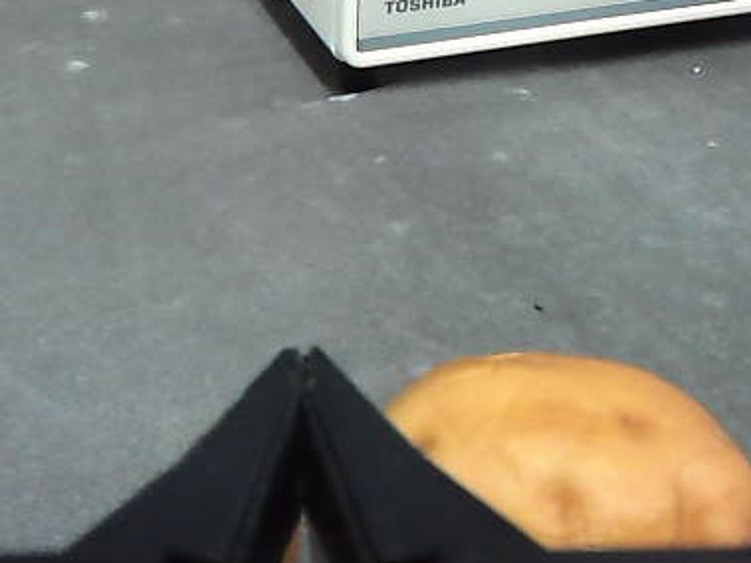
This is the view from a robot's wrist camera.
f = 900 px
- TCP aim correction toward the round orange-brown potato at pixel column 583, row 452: right by 2.3 inches / down by 1.8 inches
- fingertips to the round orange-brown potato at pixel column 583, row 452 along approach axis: 2.1 inches
